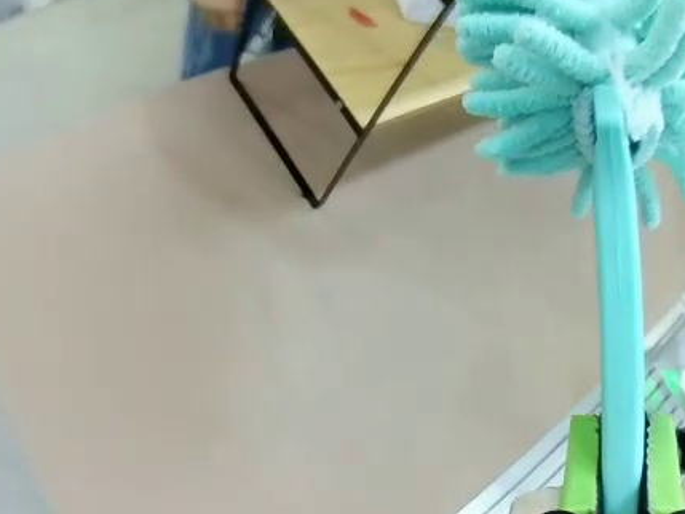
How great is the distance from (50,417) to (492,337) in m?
0.588

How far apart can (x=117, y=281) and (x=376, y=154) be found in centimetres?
42.8

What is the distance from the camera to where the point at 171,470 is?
1.663 feet

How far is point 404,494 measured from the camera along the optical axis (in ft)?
2.034

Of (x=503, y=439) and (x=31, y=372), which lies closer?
(x=31, y=372)

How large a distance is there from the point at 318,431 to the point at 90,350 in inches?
10.07

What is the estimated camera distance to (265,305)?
63.7 cm

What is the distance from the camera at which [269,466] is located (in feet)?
1.828

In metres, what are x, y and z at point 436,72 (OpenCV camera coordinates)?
(0.118, -0.240, 0.714)

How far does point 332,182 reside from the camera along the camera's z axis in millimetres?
733

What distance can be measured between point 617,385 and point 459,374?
25.20 inches

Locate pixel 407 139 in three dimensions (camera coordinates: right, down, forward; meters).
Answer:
(0.100, -0.184, 0.882)

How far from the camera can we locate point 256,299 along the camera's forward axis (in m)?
0.635

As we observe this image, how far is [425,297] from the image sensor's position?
0.766 m

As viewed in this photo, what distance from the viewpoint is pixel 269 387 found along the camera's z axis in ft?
1.962

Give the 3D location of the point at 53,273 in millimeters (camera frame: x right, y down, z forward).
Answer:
(-289, 11, 529)

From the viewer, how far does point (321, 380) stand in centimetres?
63.4

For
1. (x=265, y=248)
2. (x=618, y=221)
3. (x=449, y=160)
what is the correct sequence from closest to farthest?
(x=618, y=221), (x=265, y=248), (x=449, y=160)

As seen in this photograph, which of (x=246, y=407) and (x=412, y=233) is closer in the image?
(x=246, y=407)

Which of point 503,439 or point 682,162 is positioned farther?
point 503,439

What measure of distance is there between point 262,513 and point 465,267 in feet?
1.527

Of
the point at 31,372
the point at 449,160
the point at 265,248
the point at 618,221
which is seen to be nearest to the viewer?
the point at 618,221
